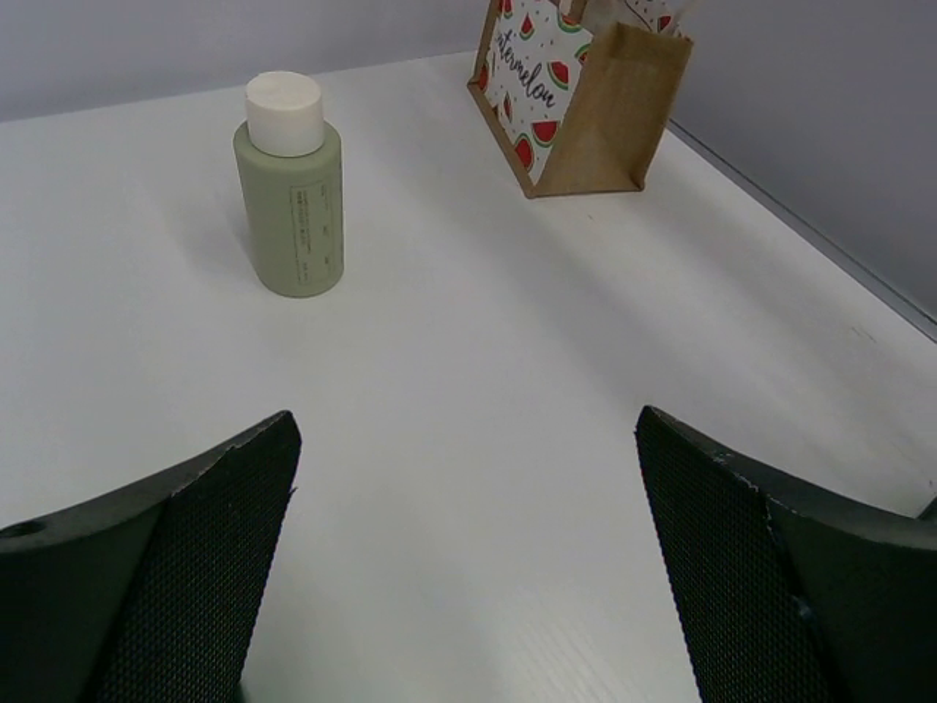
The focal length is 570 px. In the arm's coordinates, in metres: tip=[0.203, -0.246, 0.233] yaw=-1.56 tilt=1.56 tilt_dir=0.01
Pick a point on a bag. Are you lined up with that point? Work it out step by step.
Bag: at (574, 87)
Going straight down, the gripper lands at: (405, 629)
Gap right in the picture ~ 0.107 m
Gap up in the picture ~ 0.404 m
Picture right, in the arm's axes = (cos(yaw), sin(yaw)) = (cos(-1.56), sin(-1.56)) = (0.011, -1.000)
Picture up, in the arm's axes = (-sin(yaw), cos(yaw)) = (1.000, 0.011)
Move = gap right * picture right + gap up * picture up = 0.107 * (0.011, -1.000) + 0.404 * (1.000, 0.011) = (0.405, -0.103) m
New position = tip + move = (0.203, -0.246) + (0.405, -0.103) = (0.608, -0.349) m
Distance to move = sqrt(0.405**2 + (-0.103)**2) = 0.418 m
Lined up (within 0.02 m)? 0.418 >= 0.02, so no
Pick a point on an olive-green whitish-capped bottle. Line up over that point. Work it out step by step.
Olive-green whitish-capped bottle: at (287, 150)
Going straight down, the gripper lands at: (405, 629)
Gap right in the picture ~ -0.097 m
Gap up in the picture ~ 0.233 m
Picture right, in the arm's axes = (cos(yaw), sin(yaw)) = (cos(-1.56), sin(-1.56)) = (0.011, -1.000)
Picture up, in the arm's axes = (-sin(yaw), cos(yaw)) = (1.000, 0.011)
Move = gap right * picture right + gap up * picture up = -0.097 * (0.011, -1.000) + 0.233 * (1.000, 0.011) = (0.232, 0.100) m
New position = tip + move = (0.203, -0.246) + (0.232, 0.100) = (0.435, -0.146) m
Distance to move = sqrt(0.232**2 + 0.100**2) = 0.253 m
Lined up already (within 0.02 m)? 0.253 >= 0.02, so no
